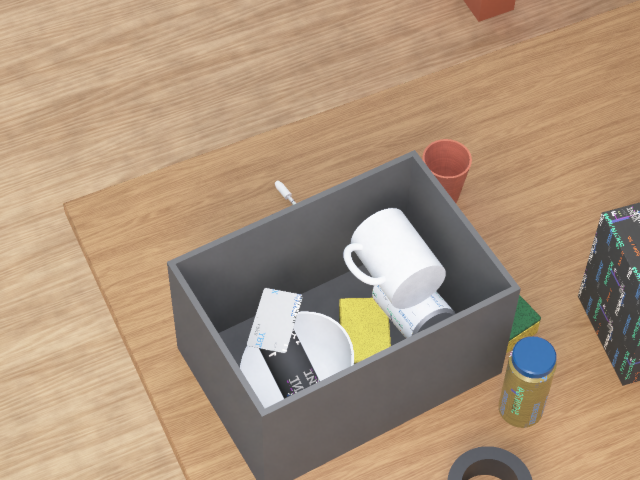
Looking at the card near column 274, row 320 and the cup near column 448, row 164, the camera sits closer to the card.
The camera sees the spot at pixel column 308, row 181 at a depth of 7.6ft.
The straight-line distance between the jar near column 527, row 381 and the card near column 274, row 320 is 1.1ft.
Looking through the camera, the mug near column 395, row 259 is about 6.5ft away.
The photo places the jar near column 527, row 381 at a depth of 6.5ft.
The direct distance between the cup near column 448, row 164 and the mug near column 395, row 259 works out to 1.1ft.
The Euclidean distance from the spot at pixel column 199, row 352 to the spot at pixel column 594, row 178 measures 2.3ft.
